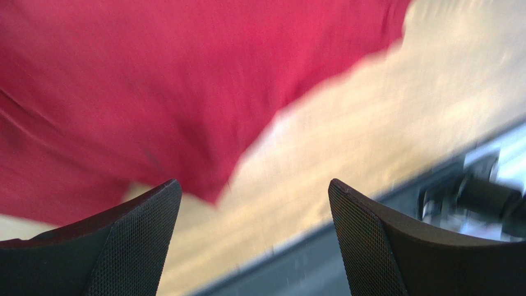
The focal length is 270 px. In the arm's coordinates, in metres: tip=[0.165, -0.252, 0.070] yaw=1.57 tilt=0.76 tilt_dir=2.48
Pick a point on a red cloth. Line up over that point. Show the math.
Red cloth: pixel (148, 84)
Going straight down, the gripper lands at: (217, 157)
Gap right in the picture ≈ -0.041 m
Gap up in the picture ≈ 0.053 m
Picture right, in the arm's axes = (cos(yaw), sin(yaw)) = (cos(1.57), sin(1.57)) = (0.001, 1.000)
Picture up, in the arm's axes = (-sin(yaw), cos(yaw)) = (-1.000, 0.001)
Move = gap right · picture right + gap up · picture up = -0.041 · (0.001, 1.000) + 0.053 · (-1.000, 0.001) = (-0.053, -0.041) m
Target = tip + move = (0.165, -0.252) + (-0.053, -0.041) = (0.112, -0.293) m
Distance to move = √((-0.053)² + (-0.041)²) = 0.067 m
Lined up to begin with (within 0.02 m)? 0.067 ≥ 0.02, so no
